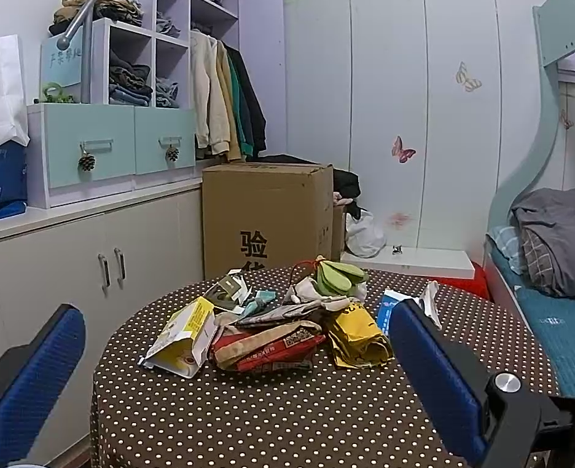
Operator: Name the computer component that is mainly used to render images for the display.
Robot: The graphics card (GPU)
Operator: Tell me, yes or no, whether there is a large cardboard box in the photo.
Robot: Yes, there is.
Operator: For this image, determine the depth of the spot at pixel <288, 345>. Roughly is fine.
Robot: 37cm.
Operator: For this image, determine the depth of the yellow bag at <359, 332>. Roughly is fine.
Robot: 41cm.
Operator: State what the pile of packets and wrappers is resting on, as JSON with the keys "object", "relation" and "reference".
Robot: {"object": "pile of packets and wrappers", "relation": "on", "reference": "round table"}
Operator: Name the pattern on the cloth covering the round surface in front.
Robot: White polka dots on dark brown
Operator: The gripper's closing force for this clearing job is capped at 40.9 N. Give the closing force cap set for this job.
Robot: 40.9 N
